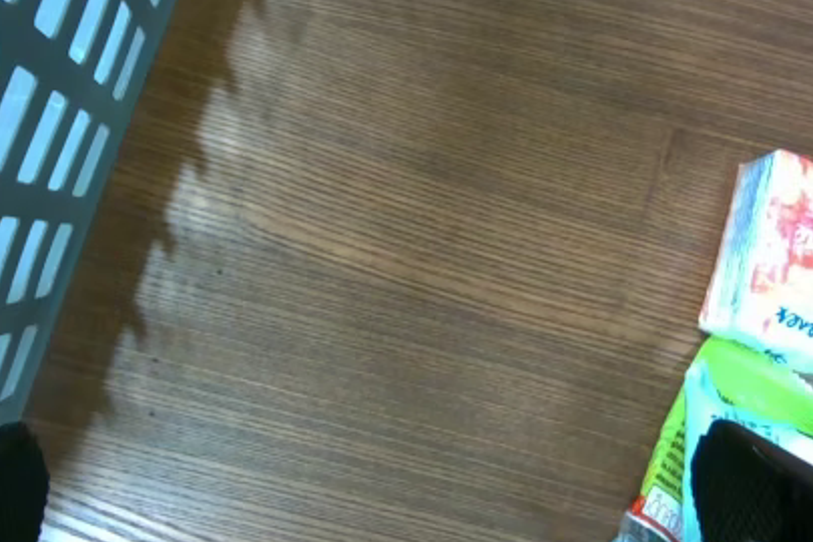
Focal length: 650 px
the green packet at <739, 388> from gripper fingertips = 221 mm.
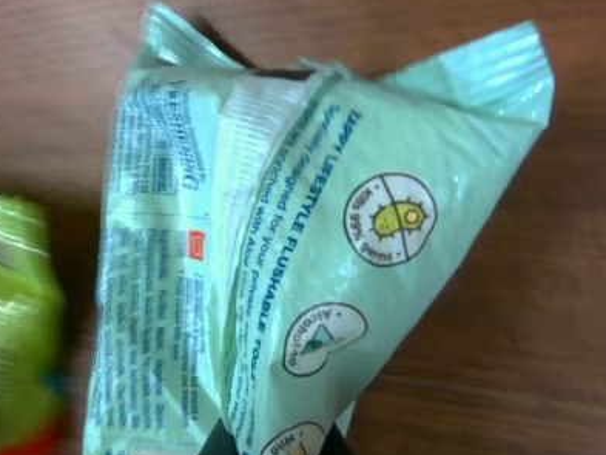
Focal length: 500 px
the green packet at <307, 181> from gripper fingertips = 50 mm.
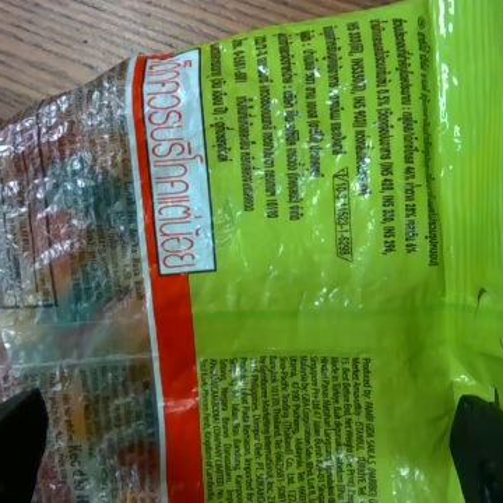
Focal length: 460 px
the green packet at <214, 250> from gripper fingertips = 36 mm.
